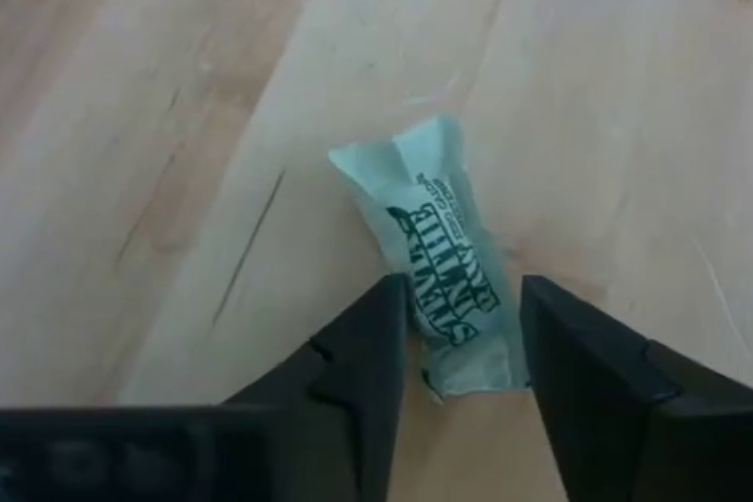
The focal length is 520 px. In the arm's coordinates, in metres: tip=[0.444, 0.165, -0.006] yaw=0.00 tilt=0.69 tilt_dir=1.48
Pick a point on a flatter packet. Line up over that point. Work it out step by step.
Flatter packet: pixel (405, 171)
Going straight down, the gripper lands at: (475, 302)
Gap right in the picture ≈ -0.015 m
Gap up in the picture ≈ 0.023 m
Picture right, in the arm's axes = (cos(yaw), sin(yaw)) = (cos(0.00), sin(0.00)) = (1.000, 0.000)
Picture up, in the arm's axes = (-sin(yaw), cos(yaw)) = (0.000, 1.000)
Move = gap right * picture right + gap up * picture up = -0.015 * (1.000, 0.000) + 0.023 * (0.000, 1.000) = (-0.015, 0.023) m
Target = tip + move = (0.444, 0.165) + (-0.015, 0.023) = (0.429, 0.188) m
Length of the move = sqrt((-0.015)^2 + 0.023^2) = 0.027 m
Lined up before the move (within 0.02 m)? 0.027 >= 0.02, so no
